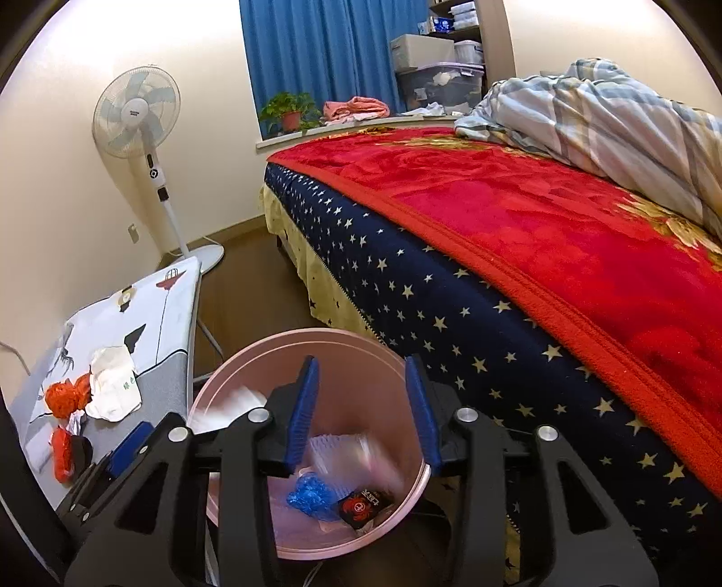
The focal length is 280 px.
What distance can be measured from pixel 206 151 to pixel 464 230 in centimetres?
153.7

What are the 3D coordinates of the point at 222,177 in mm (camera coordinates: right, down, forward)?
(-774, -664, 1311)

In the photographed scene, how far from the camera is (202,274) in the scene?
122.6cm

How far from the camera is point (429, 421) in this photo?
0.076 meters

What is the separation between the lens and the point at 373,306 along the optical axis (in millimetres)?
284

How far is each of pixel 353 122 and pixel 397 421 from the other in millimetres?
1657

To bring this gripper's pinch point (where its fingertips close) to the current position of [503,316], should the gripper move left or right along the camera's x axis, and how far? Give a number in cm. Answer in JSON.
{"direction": "right", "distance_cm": 7.8}

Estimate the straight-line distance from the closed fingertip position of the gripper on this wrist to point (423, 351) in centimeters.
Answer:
10.7

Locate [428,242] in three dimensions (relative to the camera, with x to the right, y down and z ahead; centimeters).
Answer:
(5.2, -4.1, 20.3)

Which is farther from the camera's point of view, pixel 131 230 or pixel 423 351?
pixel 131 230

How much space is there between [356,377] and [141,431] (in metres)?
0.245

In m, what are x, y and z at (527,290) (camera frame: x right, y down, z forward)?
(0.093, -0.004, 0.135)

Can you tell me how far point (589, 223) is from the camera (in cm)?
16.9

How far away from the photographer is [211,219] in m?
1.397

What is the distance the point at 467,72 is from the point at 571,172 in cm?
200.5

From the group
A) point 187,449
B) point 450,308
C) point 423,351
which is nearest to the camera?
point 187,449

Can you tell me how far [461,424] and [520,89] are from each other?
75.8 centimetres

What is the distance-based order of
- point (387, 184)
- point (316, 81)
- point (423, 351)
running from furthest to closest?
point (316, 81) > point (387, 184) > point (423, 351)

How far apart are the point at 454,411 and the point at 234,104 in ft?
5.434

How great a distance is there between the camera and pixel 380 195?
283 millimetres

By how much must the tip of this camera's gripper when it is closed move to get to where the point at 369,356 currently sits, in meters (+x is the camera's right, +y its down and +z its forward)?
(0.009, 0.030, 0.175)

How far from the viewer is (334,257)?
0.347 metres

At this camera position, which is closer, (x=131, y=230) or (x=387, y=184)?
(x=387, y=184)

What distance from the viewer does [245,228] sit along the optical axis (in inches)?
60.12

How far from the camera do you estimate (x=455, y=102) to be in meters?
1.684

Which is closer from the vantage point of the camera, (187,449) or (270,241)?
(187,449)

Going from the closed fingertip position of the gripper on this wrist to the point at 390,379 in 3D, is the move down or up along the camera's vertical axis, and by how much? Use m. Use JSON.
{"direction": "down", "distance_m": 0.052}
